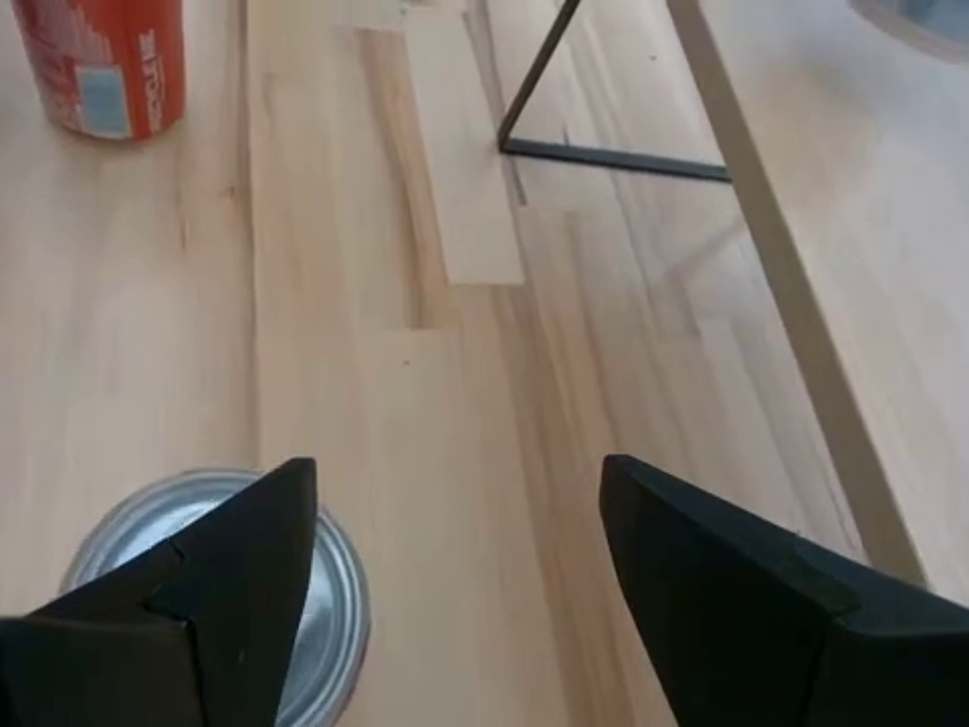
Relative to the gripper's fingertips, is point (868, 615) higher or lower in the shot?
lower
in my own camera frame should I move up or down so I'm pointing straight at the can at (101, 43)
up
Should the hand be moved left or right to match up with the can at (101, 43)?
left
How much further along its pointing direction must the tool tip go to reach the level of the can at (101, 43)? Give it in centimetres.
18.6 centimetres
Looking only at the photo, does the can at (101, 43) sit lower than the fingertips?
no
